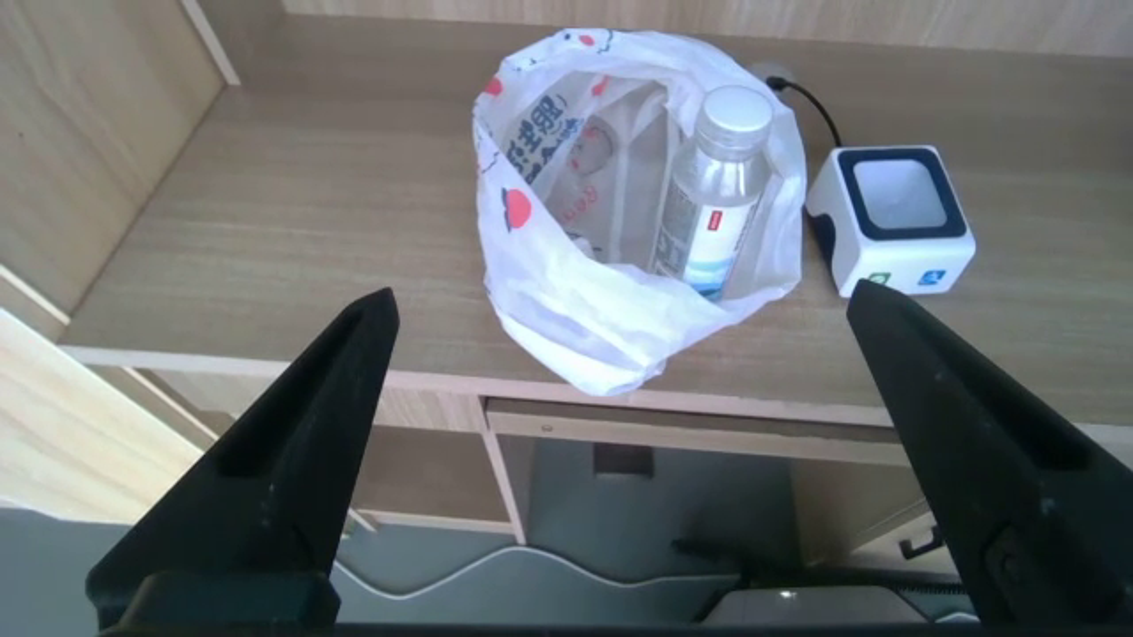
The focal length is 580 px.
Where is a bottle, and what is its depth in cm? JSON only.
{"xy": [721, 170], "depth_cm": 31.4}
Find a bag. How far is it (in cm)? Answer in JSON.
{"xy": [588, 103], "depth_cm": 53.0}
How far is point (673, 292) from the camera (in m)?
0.378
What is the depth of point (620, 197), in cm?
51.5
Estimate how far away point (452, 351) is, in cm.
42.6
